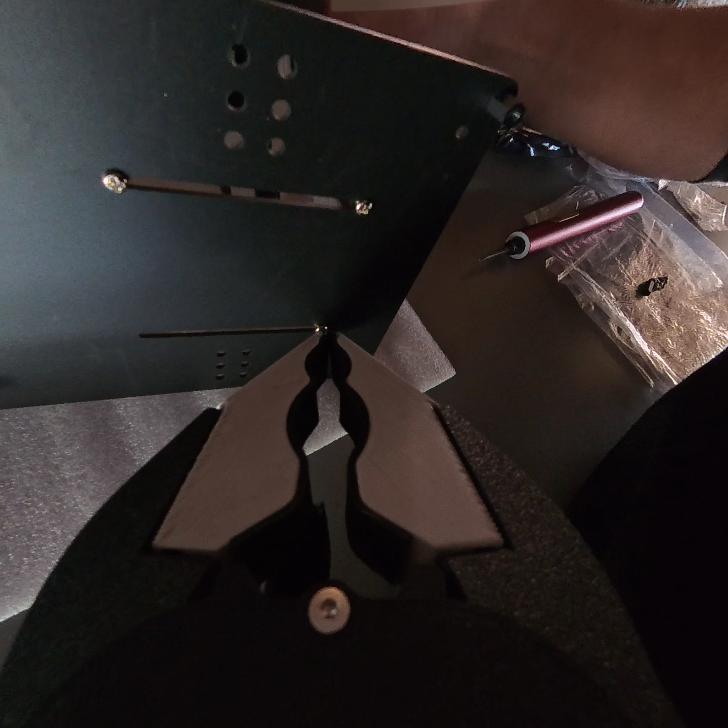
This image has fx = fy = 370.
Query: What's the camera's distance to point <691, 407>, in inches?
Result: Estimated at 7.8 in.
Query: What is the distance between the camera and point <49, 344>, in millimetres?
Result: Somewhere near 114 mm.
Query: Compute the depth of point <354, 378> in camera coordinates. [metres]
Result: Depth: 0.106 m.
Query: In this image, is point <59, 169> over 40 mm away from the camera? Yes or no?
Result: Yes
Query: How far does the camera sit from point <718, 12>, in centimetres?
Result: Estimated at 23.5 cm.
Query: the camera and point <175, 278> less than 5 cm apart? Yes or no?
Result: No
